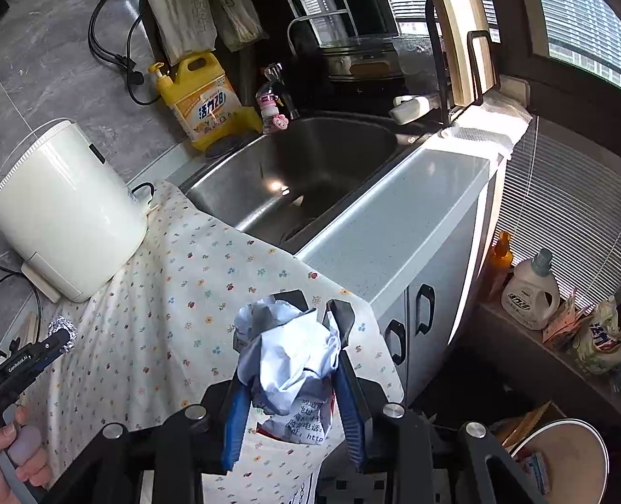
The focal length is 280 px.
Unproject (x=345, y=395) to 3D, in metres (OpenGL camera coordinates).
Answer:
(0.012, -0.048, -0.086)

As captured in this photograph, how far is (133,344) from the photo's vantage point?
26.5cm

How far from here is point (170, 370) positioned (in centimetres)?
21.5

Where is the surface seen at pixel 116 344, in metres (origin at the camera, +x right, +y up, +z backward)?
(-0.241, -0.109, -0.277)

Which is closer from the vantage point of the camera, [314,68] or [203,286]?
[203,286]

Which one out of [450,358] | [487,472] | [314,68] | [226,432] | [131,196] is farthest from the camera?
[450,358]

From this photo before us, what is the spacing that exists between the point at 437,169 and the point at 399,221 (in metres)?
0.10

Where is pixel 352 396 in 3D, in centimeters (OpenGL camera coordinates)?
(1.4, -4.5, -8.0)

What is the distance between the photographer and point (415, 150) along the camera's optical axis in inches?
13.05

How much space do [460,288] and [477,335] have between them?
18.74 inches

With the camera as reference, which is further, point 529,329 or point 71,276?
point 529,329

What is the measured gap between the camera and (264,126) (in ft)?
1.44

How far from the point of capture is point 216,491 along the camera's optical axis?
173mm

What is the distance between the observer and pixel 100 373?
0.826 feet

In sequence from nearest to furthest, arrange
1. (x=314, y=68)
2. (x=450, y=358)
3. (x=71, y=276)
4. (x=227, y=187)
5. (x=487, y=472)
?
(x=487, y=472), (x=71, y=276), (x=314, y=68), (x=227, y=187), (x=450, y=358)

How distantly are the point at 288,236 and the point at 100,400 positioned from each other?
435 mm

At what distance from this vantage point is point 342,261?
255mm

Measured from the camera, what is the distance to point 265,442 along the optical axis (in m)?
0.19

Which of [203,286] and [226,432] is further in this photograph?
[203,286]

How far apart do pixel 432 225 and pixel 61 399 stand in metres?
0.52

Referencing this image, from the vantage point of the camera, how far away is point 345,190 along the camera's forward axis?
1.838 ft

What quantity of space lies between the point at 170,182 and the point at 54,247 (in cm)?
30.9

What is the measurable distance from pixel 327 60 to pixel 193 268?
42.6cm
